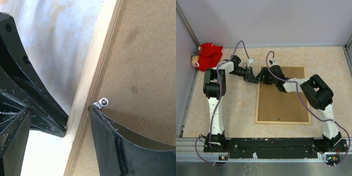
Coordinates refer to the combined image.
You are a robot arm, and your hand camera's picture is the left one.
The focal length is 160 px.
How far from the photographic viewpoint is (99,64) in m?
0.146

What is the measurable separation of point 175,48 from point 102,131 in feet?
0.253

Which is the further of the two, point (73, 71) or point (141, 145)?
point (73, 71)

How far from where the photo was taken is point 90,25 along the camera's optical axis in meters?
0.174

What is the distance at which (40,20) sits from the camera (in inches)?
8.84

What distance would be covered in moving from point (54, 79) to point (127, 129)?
128mm

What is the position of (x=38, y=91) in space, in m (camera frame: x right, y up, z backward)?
(-0.048, -0.003, -0.149)

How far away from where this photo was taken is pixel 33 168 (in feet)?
0.714

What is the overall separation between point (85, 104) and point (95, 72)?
0.099 ft

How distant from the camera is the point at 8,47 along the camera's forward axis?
130 mm

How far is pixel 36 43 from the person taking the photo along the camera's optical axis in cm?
22.8

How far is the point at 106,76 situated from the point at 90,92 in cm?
2.1

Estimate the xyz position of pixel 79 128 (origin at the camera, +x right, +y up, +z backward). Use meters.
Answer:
(-0.009, -0.040, -0.154)

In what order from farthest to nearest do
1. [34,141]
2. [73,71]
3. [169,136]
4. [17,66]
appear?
1. [34,141]
2. [73,71]
3. [17,66]
4. [169,136]

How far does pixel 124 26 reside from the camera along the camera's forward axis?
0.463 feet

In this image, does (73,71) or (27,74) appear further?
(73,71)

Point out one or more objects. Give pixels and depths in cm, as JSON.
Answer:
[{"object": "small metal clip", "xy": [102, 102], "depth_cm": 14.9}]

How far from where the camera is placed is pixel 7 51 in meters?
0.132
